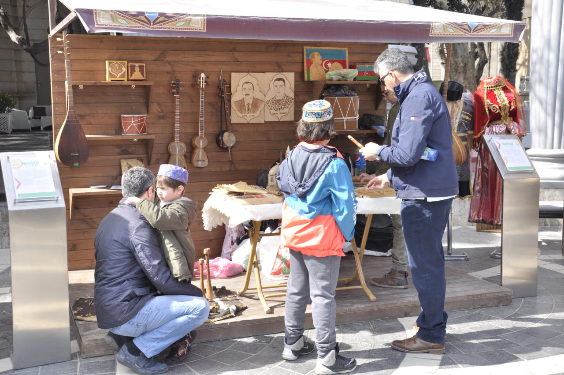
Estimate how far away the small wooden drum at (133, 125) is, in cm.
525.0
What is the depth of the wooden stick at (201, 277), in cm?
418.8
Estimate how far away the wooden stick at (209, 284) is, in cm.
435.9
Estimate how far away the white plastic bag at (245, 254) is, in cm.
539.8
